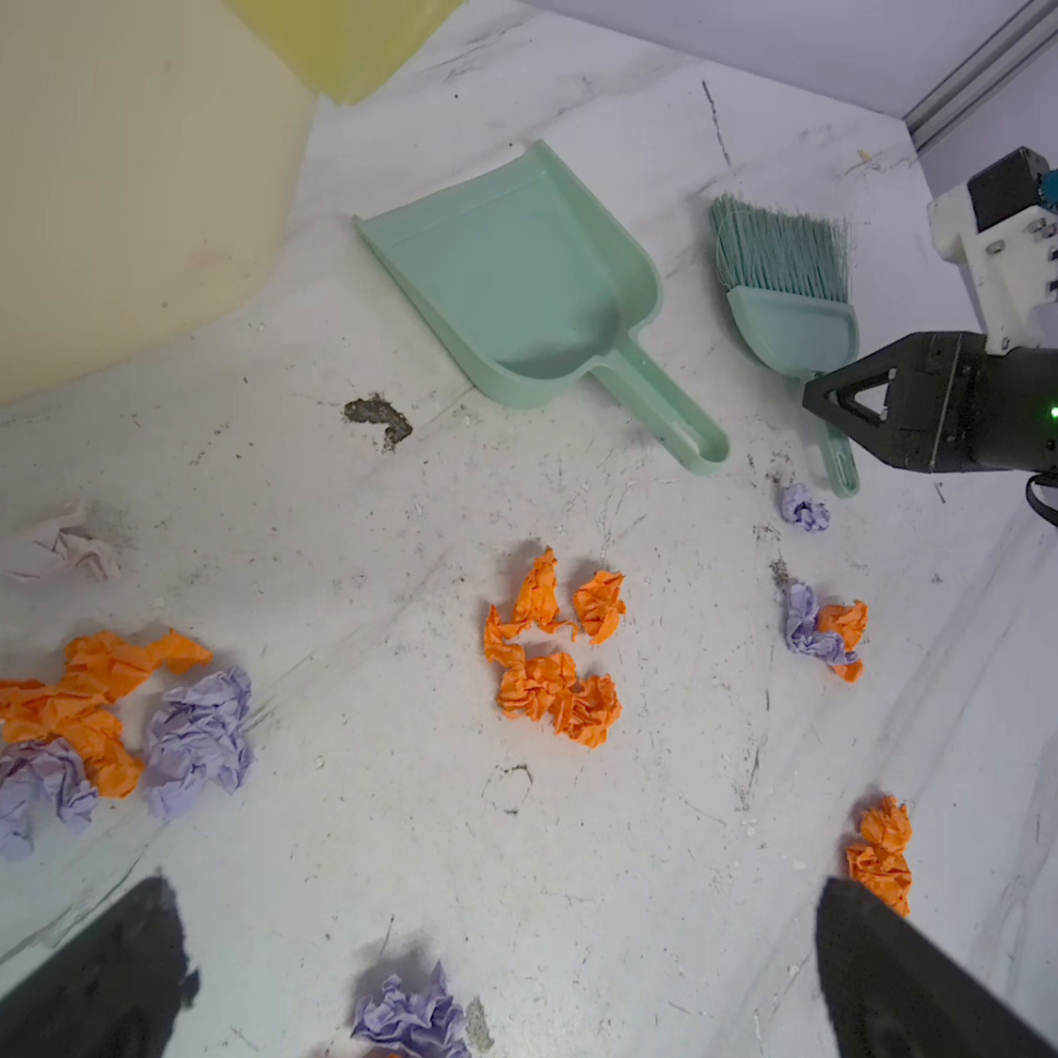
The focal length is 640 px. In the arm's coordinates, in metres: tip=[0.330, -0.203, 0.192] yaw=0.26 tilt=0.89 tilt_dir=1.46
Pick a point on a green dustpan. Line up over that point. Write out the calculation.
Green dustpan: pixel (532, 284)
Spot straight below the gripper: (312, 851)
Offset right in the picture ~ 0.094 m
Offset up in the picture ~ 0.275 m
Picture right, in the arm's axes = (cos(yaw), sin(yaw)) = (cos(0.26), sin(0.26)) = (0.966, 0.257)
Picture up, in the arm's axes = (-sin(yaw), cos(yaw)) = (-0.257, 0.966)
Move = offset right * picture right + offset up * picture up = 0.094 * (0.966, 0.257) + 0.275 * (-0.257, 0.966) = (0.020, 0.290) m
Goal = tip + move = (0.330, -0.203) + (0.020, 0.290) = (0.350, 0.087) m
Length of the move = sqrt(0.020**2 + 0.290**2) = 0.291 m
Lined up to begin with (within 0.02 m)? 0.291 >= 0.02, so no
